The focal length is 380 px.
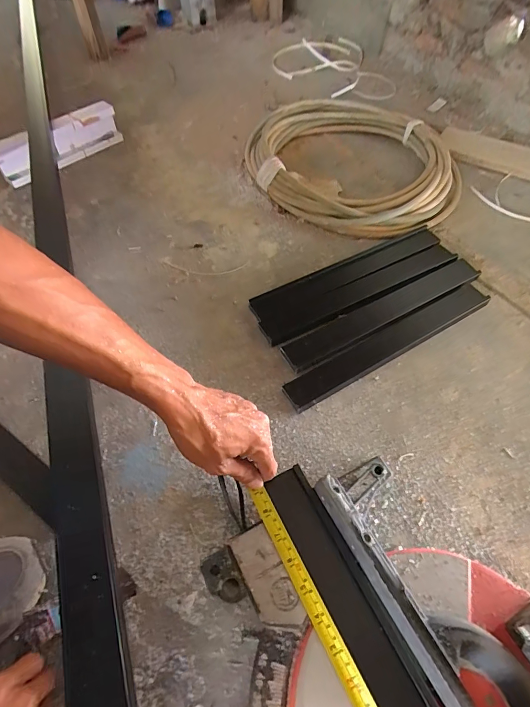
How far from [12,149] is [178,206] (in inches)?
13.05

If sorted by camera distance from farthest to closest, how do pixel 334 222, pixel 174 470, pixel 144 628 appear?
pixel 334 222, pixel 174 470, pixel 144 628

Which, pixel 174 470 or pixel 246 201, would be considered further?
pixel 246 201

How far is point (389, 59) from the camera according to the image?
3.422 feet

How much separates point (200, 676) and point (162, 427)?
27.8 cm

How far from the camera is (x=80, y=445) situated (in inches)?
24.73

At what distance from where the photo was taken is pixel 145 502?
0.481 metres

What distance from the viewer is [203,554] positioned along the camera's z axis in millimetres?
449

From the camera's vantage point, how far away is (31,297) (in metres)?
0.259

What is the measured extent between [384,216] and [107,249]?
20.38 inches

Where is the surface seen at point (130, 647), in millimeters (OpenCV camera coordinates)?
(-142, 309, 403)

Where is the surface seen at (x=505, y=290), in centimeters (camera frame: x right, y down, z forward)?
(41.4, -10.8, 66.0)

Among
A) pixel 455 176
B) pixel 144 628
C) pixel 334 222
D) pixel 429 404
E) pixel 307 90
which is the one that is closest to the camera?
pixel 144 628

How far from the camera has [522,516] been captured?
0.473 m

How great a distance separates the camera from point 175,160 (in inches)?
35.57

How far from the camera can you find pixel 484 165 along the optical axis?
0.826 m

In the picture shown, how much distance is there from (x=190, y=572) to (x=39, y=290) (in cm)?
35.1

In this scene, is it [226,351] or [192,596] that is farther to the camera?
[226,351]

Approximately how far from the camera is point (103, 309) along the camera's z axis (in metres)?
0.298

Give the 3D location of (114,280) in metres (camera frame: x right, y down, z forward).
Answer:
(-0.266, -0.129, 0.676)

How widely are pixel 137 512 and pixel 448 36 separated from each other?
4.004 feet

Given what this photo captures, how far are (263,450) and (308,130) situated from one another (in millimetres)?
789

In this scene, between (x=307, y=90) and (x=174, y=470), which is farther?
(x=307, y=90)
